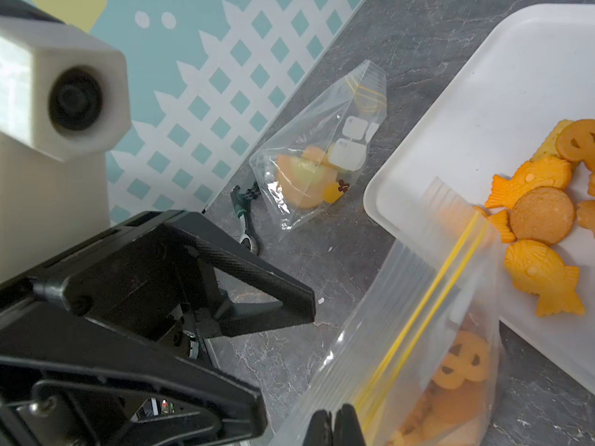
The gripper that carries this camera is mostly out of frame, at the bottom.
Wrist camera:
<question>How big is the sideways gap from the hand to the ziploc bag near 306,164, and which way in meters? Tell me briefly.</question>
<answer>About 0.028 m left.</answer>
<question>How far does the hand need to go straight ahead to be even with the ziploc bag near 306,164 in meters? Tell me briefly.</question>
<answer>Around 0.293 m forward.</answer>
